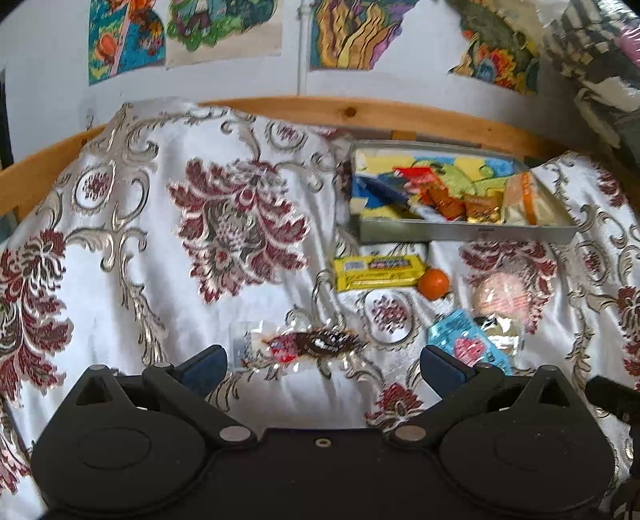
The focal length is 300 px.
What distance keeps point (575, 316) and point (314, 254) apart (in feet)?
1.14

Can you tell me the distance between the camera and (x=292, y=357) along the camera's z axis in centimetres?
25.8

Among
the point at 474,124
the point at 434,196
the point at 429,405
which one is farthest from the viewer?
the point at 474,124

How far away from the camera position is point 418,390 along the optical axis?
25.3 cm

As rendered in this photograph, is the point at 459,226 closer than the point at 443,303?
No

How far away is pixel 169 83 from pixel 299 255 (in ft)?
1.75

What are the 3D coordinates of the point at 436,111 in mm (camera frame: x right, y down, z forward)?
(213, -313, 478)

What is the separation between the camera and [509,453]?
0.152 ft

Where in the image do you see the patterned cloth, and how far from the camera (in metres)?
(160, 248), 0.261 metres

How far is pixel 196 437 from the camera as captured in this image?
56 mm

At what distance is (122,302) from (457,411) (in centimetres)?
26.6

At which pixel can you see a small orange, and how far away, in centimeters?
[433,283], 29.9 centimeters

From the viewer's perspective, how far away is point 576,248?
355 millimetres

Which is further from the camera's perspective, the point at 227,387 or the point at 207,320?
the point at 207,320

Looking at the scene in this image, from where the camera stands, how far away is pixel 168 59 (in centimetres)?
45.5

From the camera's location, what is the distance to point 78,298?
202 mm

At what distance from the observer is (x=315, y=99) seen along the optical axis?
0.48 m

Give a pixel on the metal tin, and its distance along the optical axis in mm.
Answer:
(464, 234), 356 mm

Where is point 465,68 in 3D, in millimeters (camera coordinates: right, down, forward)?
(302, -442, 470)

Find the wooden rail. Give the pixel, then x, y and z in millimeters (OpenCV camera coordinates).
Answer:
(360, 114), at (68, -297, 492)

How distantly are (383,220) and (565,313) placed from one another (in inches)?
10.90
